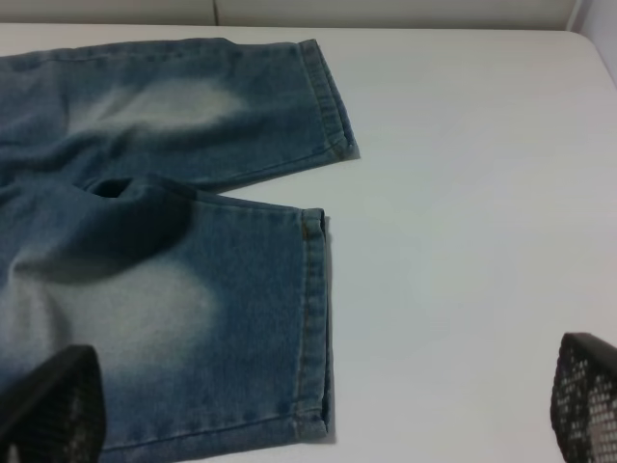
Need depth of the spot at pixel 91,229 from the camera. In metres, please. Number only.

0.427

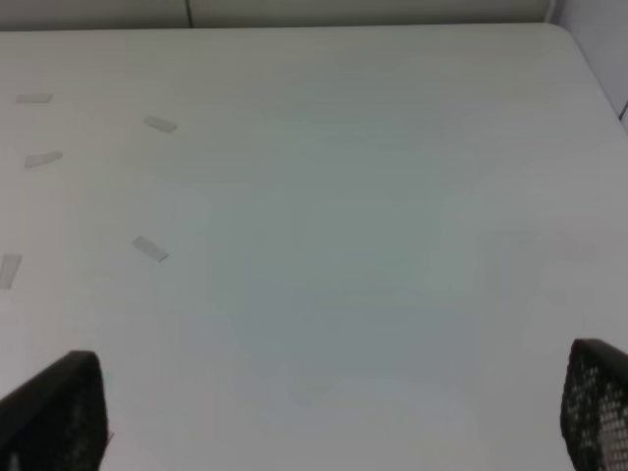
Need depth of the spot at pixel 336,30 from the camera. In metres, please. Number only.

0.673

